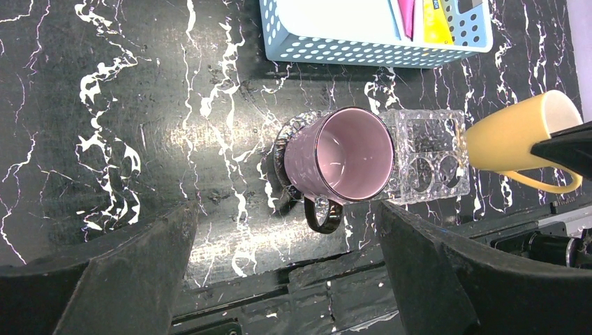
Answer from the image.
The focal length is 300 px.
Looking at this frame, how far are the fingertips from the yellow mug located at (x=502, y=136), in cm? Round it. Around 32 cm to the yellow mug located at (x=502, y=136).
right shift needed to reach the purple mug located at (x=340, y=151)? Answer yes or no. Yes
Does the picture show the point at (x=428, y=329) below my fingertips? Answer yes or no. Yes.
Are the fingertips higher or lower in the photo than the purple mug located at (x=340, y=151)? The fingertips are lower in the photo.
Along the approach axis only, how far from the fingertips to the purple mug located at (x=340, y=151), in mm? Still 170 mm.
